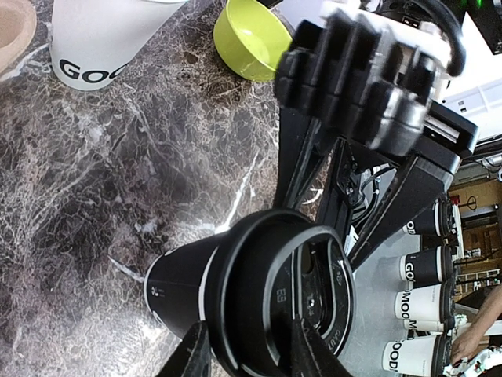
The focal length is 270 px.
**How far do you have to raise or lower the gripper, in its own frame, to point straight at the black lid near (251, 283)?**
0.8 in up

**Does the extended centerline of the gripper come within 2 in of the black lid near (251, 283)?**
yes

